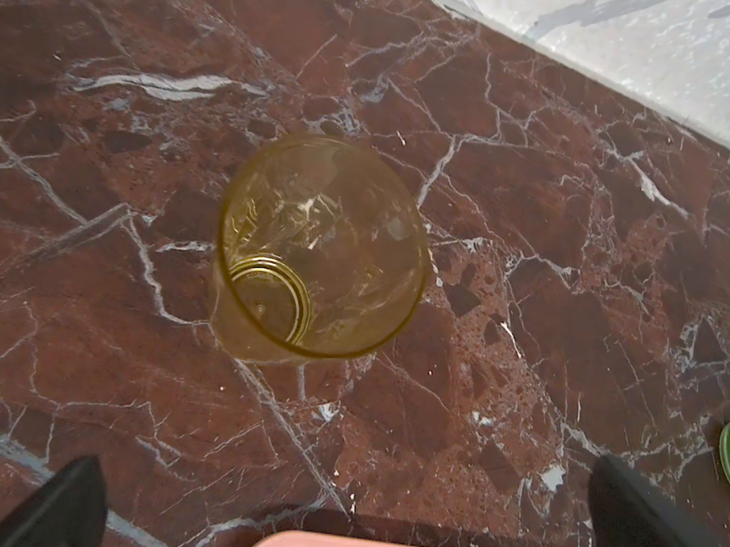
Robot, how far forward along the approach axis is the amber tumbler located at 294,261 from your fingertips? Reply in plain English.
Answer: Looks like 21 centimetres.
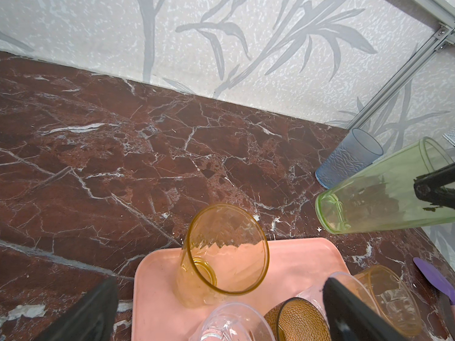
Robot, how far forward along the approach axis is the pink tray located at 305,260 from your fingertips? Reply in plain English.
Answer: Looks like 21 centimetres.
